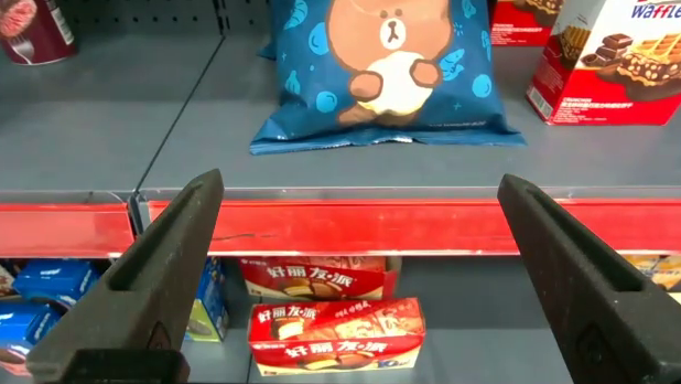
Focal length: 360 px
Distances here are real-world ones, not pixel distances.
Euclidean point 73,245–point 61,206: 3 centimeters.
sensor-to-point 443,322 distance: 60 centimeters.
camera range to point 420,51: 26 centimeters.
